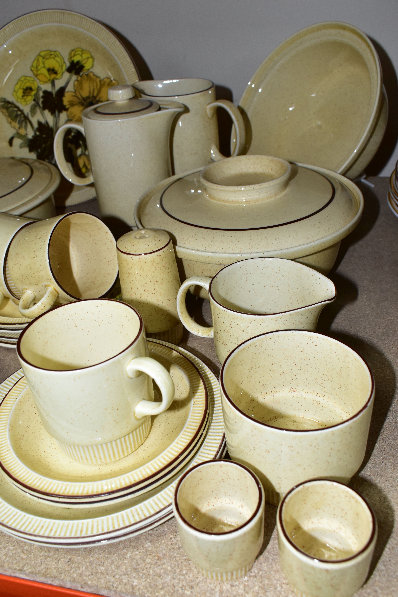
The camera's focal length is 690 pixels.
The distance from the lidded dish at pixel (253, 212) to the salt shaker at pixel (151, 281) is 12 cm.
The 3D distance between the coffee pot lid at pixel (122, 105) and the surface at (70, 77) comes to 18 cm.
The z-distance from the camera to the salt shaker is 64 cm.
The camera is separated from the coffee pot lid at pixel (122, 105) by 75 cm.
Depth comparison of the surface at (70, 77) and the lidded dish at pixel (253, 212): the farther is the surface at (70, 77).
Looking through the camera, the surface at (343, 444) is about 47 cm away.
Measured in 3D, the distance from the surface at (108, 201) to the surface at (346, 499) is 46 cm.
